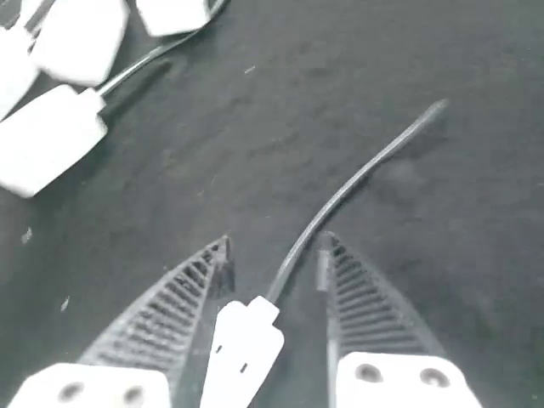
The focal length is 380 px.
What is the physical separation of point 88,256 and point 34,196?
0.042 meters

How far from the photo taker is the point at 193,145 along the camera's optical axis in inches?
7.69

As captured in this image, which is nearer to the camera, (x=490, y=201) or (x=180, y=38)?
(x=490, y=201)

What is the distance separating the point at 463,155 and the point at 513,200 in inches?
1.20

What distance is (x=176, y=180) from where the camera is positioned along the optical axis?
190mm

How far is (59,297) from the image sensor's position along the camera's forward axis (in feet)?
0.573

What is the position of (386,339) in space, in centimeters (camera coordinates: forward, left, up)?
(8.8, -2.7, -3.2)

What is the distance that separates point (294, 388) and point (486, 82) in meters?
0.179

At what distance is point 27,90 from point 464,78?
0.232 m

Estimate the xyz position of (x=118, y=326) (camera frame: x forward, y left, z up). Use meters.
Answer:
(0.090, 0.034, -0.030)

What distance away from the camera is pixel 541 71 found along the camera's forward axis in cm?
20.5

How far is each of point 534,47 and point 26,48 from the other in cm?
26.9

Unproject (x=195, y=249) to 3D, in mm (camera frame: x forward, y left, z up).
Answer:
(179, 33, -24)

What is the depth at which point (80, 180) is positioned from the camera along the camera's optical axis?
0.191 m

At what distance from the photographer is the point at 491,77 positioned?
8.04 inches

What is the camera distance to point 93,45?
198mm

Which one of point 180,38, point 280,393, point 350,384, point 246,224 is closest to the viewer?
point 350,384

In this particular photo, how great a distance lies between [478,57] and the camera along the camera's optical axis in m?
0.208

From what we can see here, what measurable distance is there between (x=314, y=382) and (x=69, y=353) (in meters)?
0.106

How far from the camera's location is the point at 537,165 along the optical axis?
7.42 inches

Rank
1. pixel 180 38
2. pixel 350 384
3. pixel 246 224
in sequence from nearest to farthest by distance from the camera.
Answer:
pixel 350 384
pixel 246 224
pixel 180 38

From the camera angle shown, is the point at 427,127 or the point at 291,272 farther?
the point at 427,127
